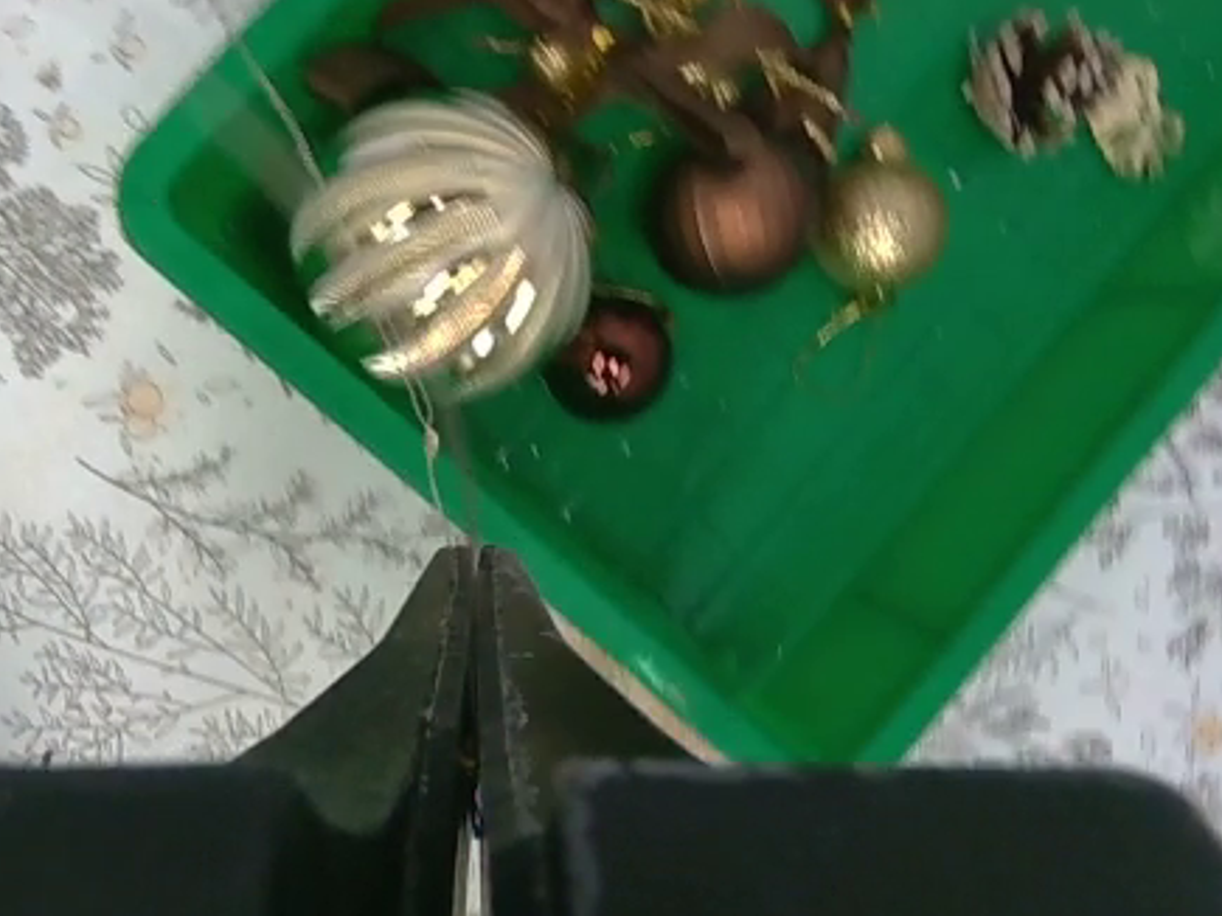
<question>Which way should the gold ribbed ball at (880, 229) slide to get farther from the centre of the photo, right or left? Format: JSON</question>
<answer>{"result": "right"}</answer>
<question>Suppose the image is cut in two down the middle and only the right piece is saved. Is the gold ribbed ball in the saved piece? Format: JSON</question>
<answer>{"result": "yes"}</answer>
